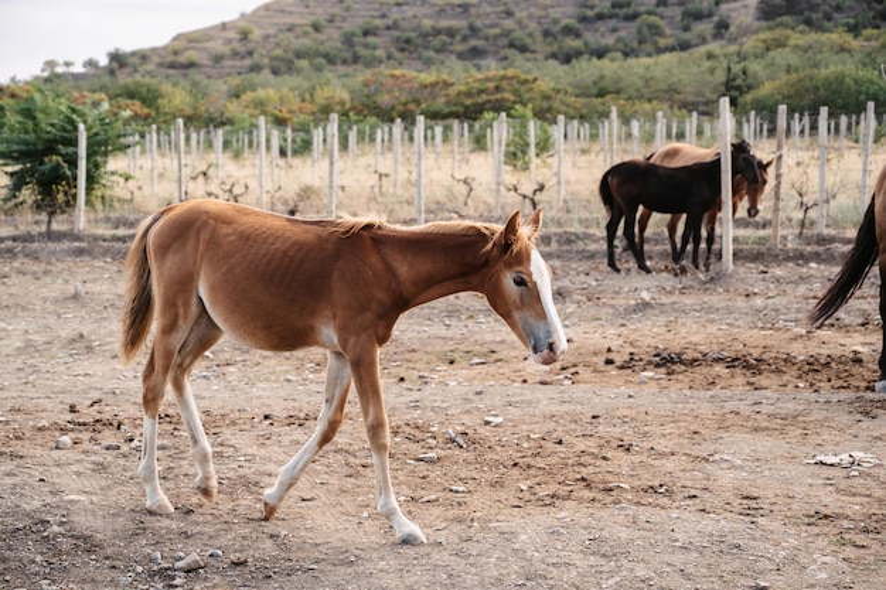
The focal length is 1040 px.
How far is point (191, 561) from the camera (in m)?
4.762
